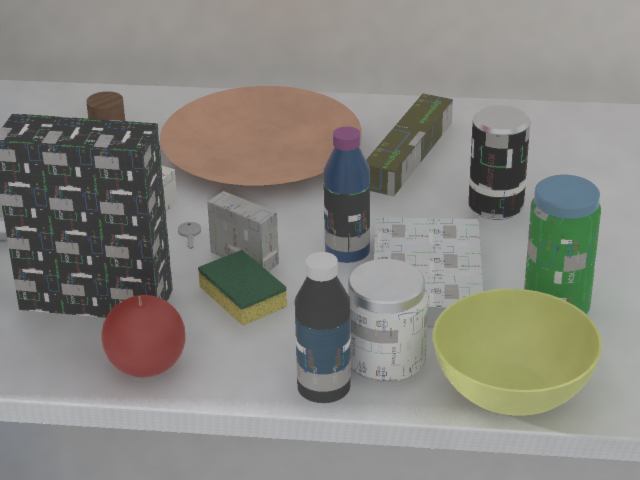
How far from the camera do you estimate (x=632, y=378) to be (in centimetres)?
141.9

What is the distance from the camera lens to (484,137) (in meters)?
1.608

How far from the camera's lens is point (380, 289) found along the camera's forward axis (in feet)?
4.529

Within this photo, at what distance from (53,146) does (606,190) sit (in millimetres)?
689

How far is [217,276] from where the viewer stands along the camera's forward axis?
153.1 cm

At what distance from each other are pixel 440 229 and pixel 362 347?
0.831ft

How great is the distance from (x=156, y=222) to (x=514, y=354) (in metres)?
0.393

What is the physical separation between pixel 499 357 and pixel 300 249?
29.5 cm

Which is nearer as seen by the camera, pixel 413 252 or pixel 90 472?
pixel 413 252

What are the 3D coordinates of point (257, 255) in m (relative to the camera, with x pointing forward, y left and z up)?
(1.568, 0.069, -0.017)

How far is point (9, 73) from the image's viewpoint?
2032 mm

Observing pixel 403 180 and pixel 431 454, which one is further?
pixel 431 454

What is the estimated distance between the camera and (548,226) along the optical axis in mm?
1429

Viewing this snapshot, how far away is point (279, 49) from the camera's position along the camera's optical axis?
1.963m

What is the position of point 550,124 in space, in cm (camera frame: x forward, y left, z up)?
(185.5, -30.3, 15.2)

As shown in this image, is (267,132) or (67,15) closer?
(267,132)

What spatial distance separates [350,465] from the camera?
2.264m
